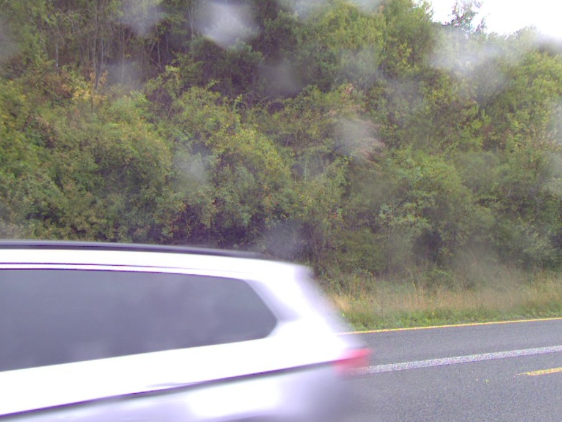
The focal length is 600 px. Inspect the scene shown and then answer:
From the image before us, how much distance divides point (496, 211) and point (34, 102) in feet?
49.6

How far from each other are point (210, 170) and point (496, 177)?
1178cm

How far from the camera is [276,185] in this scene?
14.7 metres

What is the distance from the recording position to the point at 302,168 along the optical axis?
16352mm

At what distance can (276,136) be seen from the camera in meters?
17.8

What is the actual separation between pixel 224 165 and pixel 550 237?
542 inches

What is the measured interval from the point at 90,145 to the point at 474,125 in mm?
18480

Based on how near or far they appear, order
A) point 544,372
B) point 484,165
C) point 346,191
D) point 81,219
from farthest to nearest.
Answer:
point 484,165 → point 346,191 → point 81,219 → point 544,372

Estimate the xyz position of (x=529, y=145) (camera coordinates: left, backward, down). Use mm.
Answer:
(-8610, -22365, -2166)

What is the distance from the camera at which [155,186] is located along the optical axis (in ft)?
44.0

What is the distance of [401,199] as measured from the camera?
1710cm

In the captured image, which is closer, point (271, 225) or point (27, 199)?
point (27, 199)

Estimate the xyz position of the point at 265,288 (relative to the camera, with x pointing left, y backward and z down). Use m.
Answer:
(0.09, -3.06, 0.38)

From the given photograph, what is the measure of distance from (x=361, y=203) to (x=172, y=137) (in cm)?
580

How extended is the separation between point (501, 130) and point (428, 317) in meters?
24.1

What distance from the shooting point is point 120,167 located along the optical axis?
13884mm

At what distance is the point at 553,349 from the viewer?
9.46m

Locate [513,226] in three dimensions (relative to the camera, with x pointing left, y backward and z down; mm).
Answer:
(-7676, -21128, 518)

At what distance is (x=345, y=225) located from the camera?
1853 centimetres

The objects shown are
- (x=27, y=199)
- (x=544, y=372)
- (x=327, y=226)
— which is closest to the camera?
(x=544, y=372)

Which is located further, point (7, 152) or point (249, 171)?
point (249, 171)

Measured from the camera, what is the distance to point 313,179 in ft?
50.2

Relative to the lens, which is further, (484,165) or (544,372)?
(484,165)
